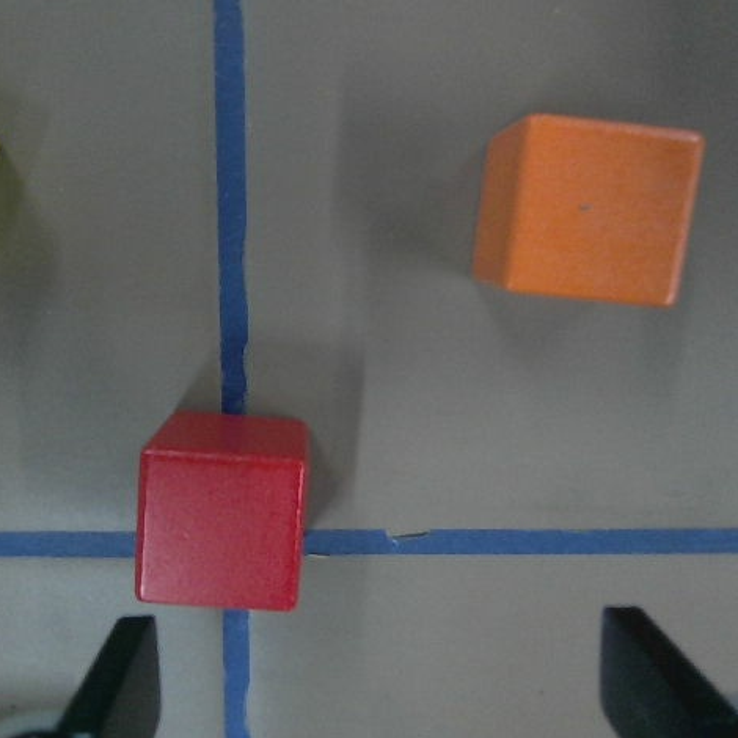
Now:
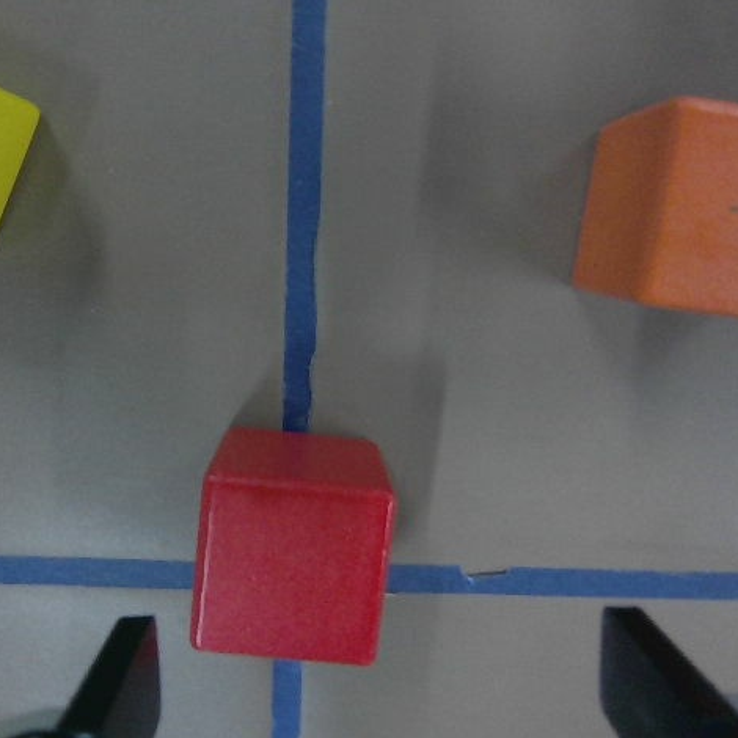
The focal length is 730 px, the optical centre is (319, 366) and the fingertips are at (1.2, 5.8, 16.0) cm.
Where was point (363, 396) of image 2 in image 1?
[292, 380]
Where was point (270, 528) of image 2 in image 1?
[199, 493]
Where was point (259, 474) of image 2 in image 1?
[189, 447]
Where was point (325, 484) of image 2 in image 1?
[245, 454]
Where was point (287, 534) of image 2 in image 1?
[213, 498]
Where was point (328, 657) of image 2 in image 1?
[254, 604]
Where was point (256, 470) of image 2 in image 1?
[186, 443]
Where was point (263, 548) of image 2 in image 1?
[193, 511]
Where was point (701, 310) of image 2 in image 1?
[559, 294]
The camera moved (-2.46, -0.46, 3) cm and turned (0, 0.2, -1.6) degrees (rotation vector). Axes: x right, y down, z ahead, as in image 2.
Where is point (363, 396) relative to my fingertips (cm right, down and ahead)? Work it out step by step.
In image 1: (292, 380)
Lens distortion: small
With the camera's turn undone = (292, 380) rotated by (0, -0.2, 1.6) degrees = (289, 379)
Shift in x = 289 − 363 = -74 px
Pixels from centre = 289 − 319 = -30 px
Depth = (focal length × move right − pixels from centre × move ahead) ÷ shift = (730 × (-2.46) − (-30) × 3) ÷ (-74) = (-1795.8 − (-90)) ÷ (-74) = -1705.8 ÷ (-74) = 23.1 cm
Right of the camera = (x − centre x) × depth ÷ focal length = (363 − 319) × 23.1 ÷ 730 = 1.4 cm
Down from the camera = (y − centre y) × depth ÷ focal length = (396 − 366) × 23.1 ÷ 730 = 0.9 cm
From the fingertips = (right, down, depth) − fingertips = (1.4, 0.9, 23.1) − (1.2, 5.8, 16.0) = (0.2, -4.9, 7.1) cm
If I closed now, would that point be between the fingertips? no
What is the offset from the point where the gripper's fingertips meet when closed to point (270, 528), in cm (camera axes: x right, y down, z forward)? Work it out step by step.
In image 1: (199, 493)
Lens distortion: small
With the camera's turn undone = (199, 493) rotated by (0, -0.2, 1.6) degrees = (193, 490)
Shift in x = 193 − 270 = -77 px
Pixels from centre = 193 − 319 = -126 px
Depth = (focal length × move right − pixels from centre × move ahead) ÷ shift = (730 × (-2.46) − (-126) × 3) ÷ (-77) = (-1795.8 − (-378)) ÷ (-77) = -1417.8 ÷ (-77) = 18.4 cm
Right of the camera = (x − centre x) × depth ÷ focal length = (270 − 319) × 18.4 ÷ 730 = -1.2 cm
Down from the camera = (y − centre y) × depth ÷ focal length = (528 − 366) × 18.4 ÷ 730 = 4.1 cm
From the fingertips = (right, down, depth) − fingertips = (-1.2, 4.1, 18.4) − (1.2, 5.8, 16.0) = (-2.4, -1.7, 2.4) cm
If I closed now, would that point be between the fingertips? no
